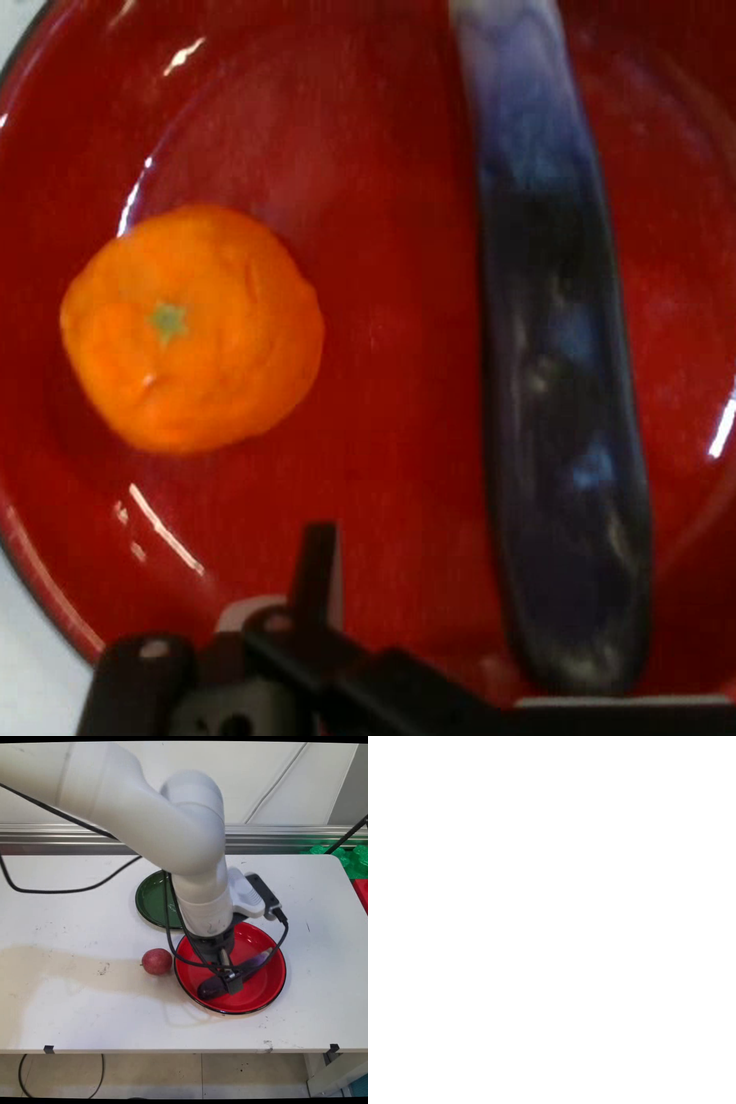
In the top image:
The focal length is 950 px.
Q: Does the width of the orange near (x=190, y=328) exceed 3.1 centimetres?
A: yes
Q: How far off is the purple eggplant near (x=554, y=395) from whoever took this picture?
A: Looks like 23.3 centimetres.
